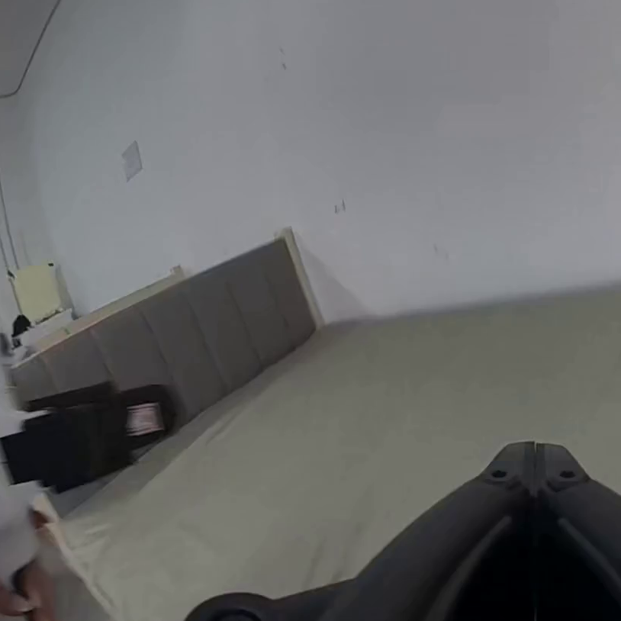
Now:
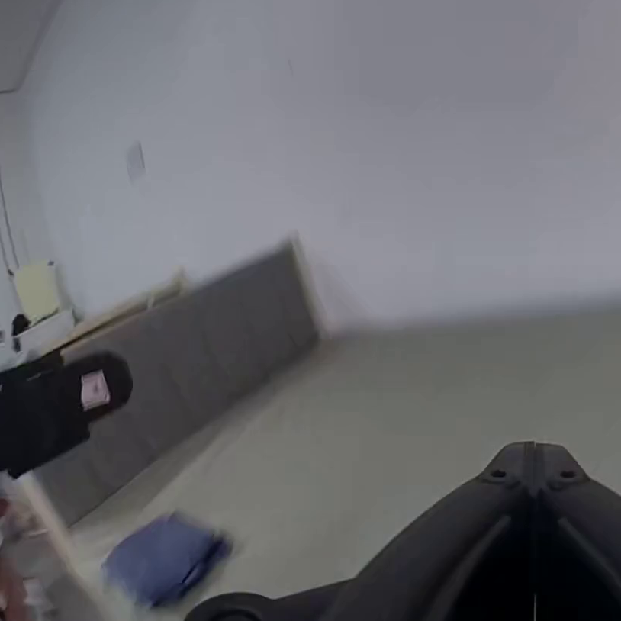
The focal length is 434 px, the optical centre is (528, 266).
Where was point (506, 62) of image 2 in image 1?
[494, 49]
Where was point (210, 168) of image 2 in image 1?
[205, 164]
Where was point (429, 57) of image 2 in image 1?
[418, 46]
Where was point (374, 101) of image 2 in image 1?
[364, 92]
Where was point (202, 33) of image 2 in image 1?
[195, 30]
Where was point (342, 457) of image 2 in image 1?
[332, 444]
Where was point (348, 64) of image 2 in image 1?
[338, 56]
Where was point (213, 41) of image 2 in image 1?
[206, 38]
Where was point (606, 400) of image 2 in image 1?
[596, 384]
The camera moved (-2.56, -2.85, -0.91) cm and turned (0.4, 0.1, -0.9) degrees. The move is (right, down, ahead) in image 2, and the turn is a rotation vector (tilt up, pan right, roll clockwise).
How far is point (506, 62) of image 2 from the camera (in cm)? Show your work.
Match in image 1: (494, 49)
Lens distortion: too large to triangulate
Depth ≈ 113.7 cm
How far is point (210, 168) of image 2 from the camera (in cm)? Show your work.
Match in image 1: (205, 164)
Lens distortion: too large to triangulate
Depth ≈ 151.6 cm
